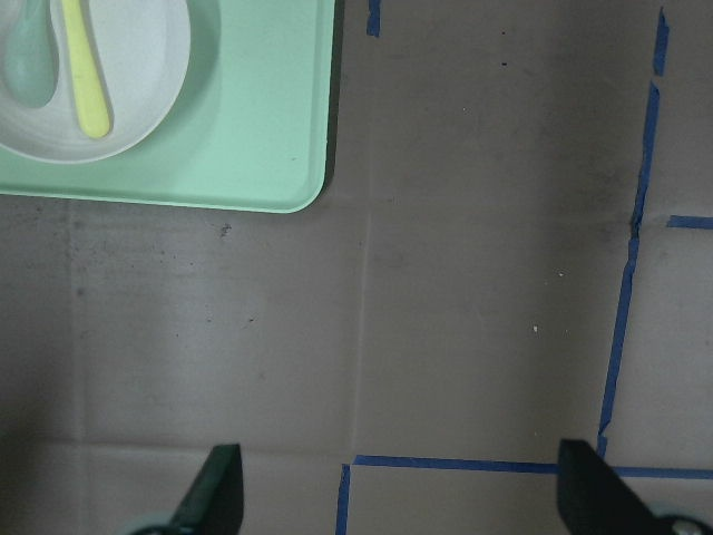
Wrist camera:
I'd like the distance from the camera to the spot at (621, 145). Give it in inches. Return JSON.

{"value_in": 17.1}

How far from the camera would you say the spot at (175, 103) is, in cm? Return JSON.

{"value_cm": 42.1}

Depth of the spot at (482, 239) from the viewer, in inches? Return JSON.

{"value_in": 17.6}

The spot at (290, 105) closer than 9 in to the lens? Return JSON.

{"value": false}

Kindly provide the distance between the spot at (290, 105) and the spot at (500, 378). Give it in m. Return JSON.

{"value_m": 0.300}

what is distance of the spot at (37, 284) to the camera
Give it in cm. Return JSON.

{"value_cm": 44.7}

